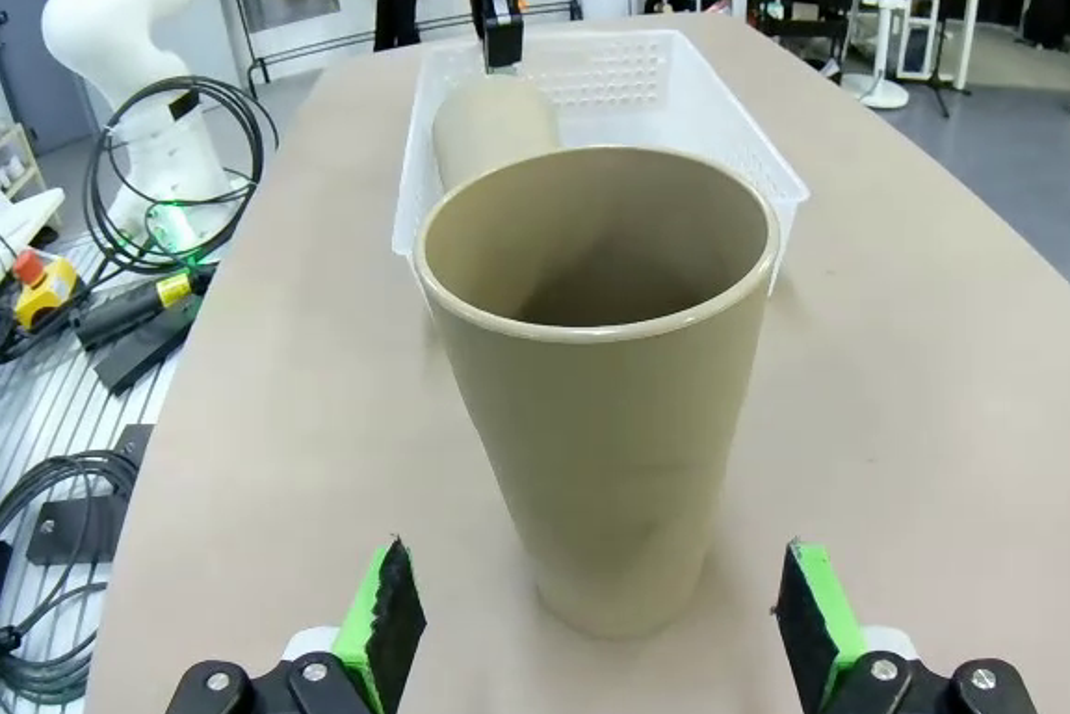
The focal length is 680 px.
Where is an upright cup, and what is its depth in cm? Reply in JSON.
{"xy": [597, 361], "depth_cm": 13.1}
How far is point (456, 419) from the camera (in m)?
0.329
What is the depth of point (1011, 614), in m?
0.228
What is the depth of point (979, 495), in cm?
27.3
